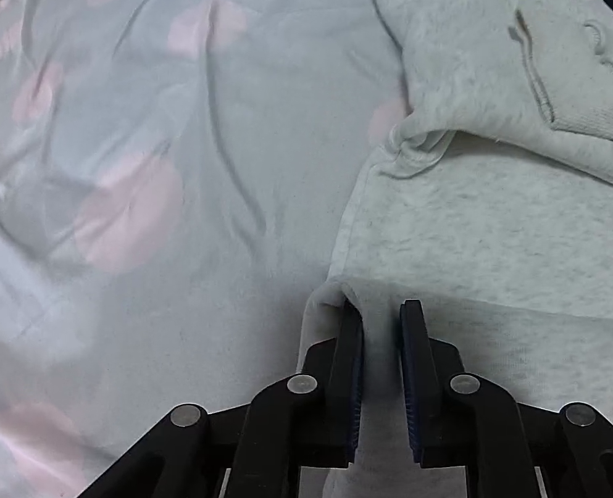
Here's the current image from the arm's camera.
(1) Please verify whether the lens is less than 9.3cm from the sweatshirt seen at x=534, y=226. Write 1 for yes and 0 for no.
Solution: 0
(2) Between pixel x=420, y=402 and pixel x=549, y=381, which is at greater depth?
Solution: pixel x=549, y=381
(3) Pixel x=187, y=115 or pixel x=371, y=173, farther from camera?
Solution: pixel x=187, y=115
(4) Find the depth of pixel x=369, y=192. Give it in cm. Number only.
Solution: 17.3
